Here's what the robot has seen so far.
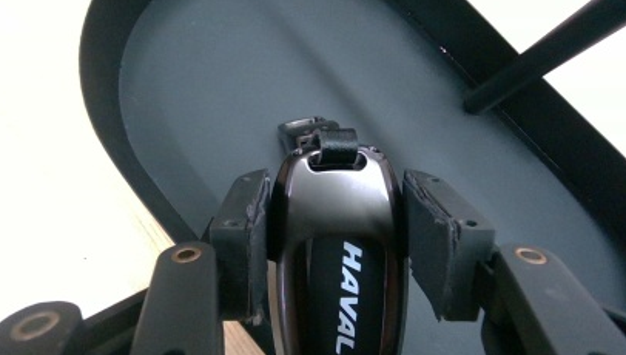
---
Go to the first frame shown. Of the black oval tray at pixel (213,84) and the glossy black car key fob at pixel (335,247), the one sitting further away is the black oval tray.
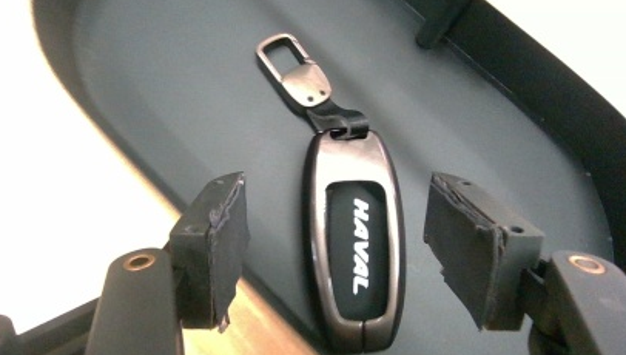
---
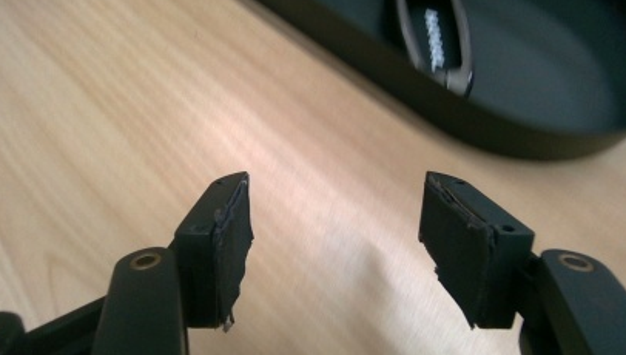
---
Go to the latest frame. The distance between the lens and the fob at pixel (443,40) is 7.0in.
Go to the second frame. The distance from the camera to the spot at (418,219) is 6.0in.
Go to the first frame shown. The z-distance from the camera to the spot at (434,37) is 6.7in.
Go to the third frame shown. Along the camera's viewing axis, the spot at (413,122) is 6.7in out.
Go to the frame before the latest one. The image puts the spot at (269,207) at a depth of 5.8in.
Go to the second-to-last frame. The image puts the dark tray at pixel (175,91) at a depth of 6.2in.
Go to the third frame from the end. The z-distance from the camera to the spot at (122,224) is 5.8in.
